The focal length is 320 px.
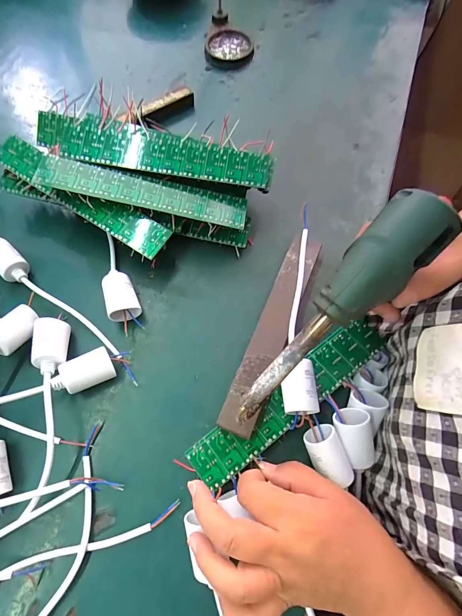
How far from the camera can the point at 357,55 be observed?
0.459m

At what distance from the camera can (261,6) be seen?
47.6cm

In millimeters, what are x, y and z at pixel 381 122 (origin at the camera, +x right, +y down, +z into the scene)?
(178, -219, 427)

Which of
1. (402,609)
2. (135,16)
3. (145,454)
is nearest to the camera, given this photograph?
(402,609)

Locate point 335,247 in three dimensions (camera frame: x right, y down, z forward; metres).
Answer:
(0.110, -0.062, 0.364)

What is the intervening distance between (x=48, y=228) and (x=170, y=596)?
0.378m

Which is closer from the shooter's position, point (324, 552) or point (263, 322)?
point (324, 552)

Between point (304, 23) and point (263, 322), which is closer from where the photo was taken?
point (263, 322)

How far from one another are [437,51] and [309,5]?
445 mm

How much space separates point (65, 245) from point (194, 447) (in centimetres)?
26.1

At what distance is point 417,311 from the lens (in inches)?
9.98

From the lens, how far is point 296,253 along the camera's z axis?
33.8cm

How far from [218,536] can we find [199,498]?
28mm

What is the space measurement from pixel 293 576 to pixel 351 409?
134 mm

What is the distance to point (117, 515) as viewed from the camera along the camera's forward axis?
244 millimetres

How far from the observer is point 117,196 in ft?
1.022

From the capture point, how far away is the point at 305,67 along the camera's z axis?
451mm

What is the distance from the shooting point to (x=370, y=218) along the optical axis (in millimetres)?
385

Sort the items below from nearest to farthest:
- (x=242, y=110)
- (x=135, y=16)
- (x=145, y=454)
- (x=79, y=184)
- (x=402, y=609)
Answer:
1. (x=402, y=609)
2. (x=145, y=454)
3. (x=79, y=184)
4. (x=242, y=110)
5. (x=135, y=16)

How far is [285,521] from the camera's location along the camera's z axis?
0.197 meters

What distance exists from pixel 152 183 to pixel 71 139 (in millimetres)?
89

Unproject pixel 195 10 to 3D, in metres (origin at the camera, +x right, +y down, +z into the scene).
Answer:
(-0.053, -0.402, 0.476)

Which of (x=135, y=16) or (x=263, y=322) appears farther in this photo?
(x=135, y=16)
